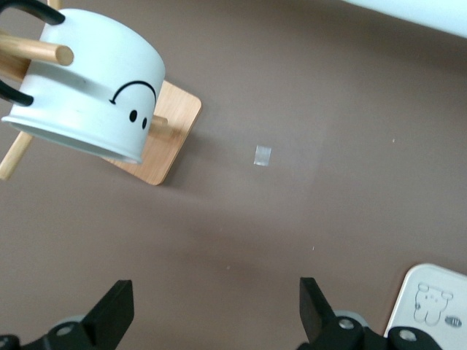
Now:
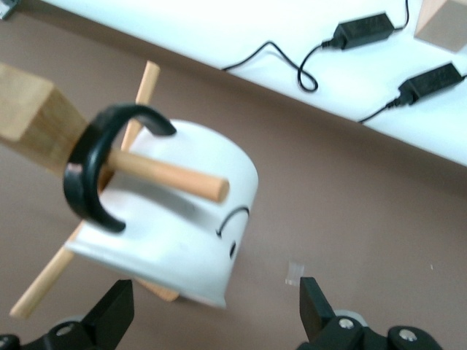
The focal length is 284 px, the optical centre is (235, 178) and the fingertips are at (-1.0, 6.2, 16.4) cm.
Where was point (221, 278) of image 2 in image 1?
[124, 136]
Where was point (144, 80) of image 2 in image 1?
out of view
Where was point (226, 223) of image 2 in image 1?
[119, 94]
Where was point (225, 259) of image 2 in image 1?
[125, 122]
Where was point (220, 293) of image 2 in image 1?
[131, 150]
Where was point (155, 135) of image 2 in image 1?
[50, 24]
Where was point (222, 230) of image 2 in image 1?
[115, 99]
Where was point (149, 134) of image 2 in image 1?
[48, 25]
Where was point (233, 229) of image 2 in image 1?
[130, 99]
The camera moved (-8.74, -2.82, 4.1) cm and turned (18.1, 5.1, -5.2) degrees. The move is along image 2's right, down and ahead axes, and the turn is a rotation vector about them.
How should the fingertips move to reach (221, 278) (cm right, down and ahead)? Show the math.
In image 1: (124, 136)
Lens distortion: small
Corrected for the turn = (124, 136) rotated by (-18.1, -5.1, 5.2) degrees = (94, 215)
Shift in x = 94 - 221 = -127 px
Pixels from centre = 94 - 235 = -141 px
Depth = (focal length × move right - pixels from centre × move ahead) / shift = (284 × (-8.74) - (-141) × 4.1) / (-127) = (-2482.16 - (-578.1)) / (-127) = -1904.06 / (-127) = 15.0 cm
Right of the camera = (x - centre x) × depth / focal length = (221 - 235) × 15.0 / 284 = -0.7 cm
Down from the camera = (y - centre y) × depth / focal length = (278 - 178) × 15.0 / 284 = 5.3 cm
Offset = (right, down, depth) - fingertips = (-0.7, 5.3, 15.0) - (-1.0, 6.2, 16.4) = (0.3, -0.9, -1.4) cm
Would closing now pinch that exact spot? yes
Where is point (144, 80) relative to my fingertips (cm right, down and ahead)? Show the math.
In image 1: out of view, so can't triangulate
Estimated depth ≈ 20.6 cm
Right of the camera = (x - centre x) × depth / focal length = (144 - 235) × 20.6 / 284 = -6.6 cm
Down from the camera = (y - centre y) × depth / focal length = (80 - 178) × 20.6 / 284 = -7.1 cm
Offset = (right, down, depth) - fingertips = (-6.6, -7.1, 20.6) - (-1.0, 6.2, 16.4) = (-5.6, -13.3, 4.2) cm
Would closing now pinch that exact spot? no
